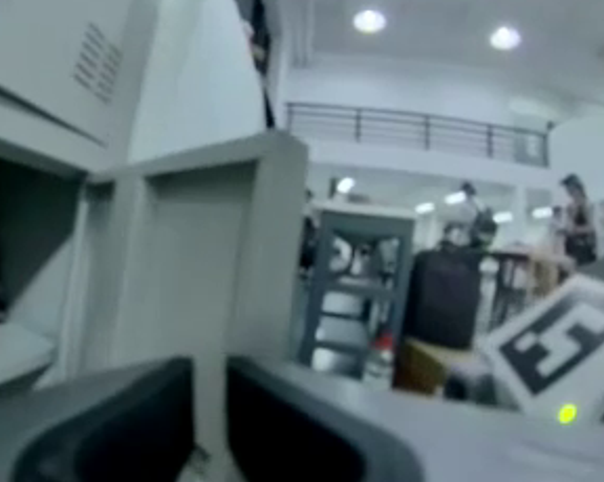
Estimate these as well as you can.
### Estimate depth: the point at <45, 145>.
18.1 centimetres

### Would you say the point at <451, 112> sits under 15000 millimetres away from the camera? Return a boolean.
True

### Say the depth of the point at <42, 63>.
15.4 centimetres

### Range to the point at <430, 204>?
758.8 centimetres

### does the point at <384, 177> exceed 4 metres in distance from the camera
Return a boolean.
True

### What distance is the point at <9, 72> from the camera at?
12.7 centimetres

